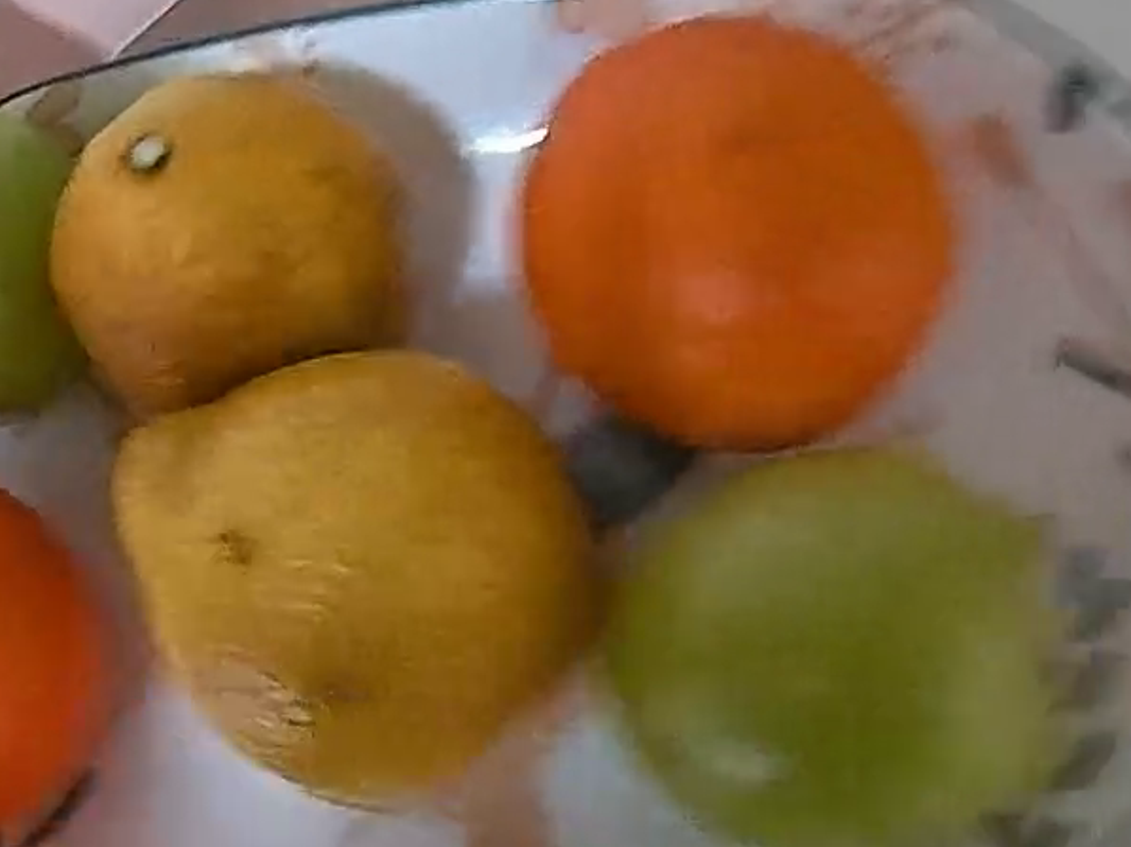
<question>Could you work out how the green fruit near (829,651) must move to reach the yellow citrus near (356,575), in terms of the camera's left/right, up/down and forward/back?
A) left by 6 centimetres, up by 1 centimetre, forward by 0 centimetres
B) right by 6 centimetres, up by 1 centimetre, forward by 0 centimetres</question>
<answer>A</answer>
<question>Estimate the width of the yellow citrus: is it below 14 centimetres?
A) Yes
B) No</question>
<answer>A</answer>
